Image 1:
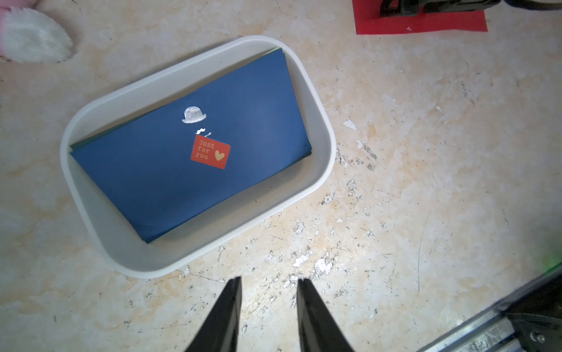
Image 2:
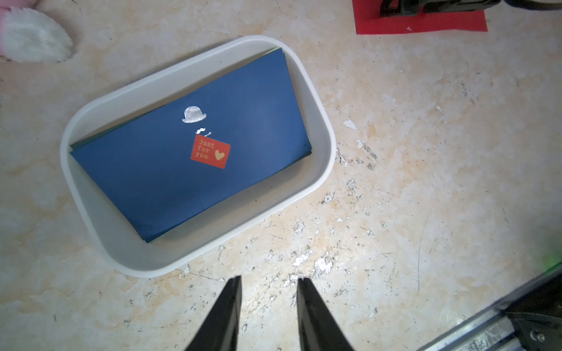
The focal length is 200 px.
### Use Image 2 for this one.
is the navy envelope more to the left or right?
left

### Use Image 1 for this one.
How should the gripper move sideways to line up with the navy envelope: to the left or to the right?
left

